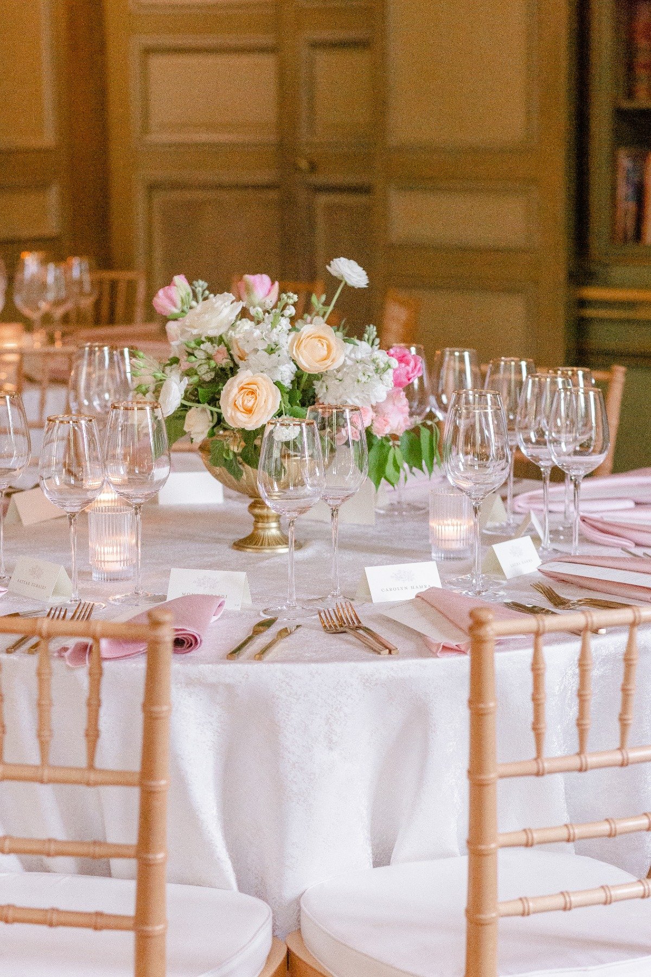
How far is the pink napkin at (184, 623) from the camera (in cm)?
284.7
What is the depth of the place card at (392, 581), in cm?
304.8
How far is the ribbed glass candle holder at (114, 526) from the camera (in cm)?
315.8
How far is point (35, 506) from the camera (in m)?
3.445
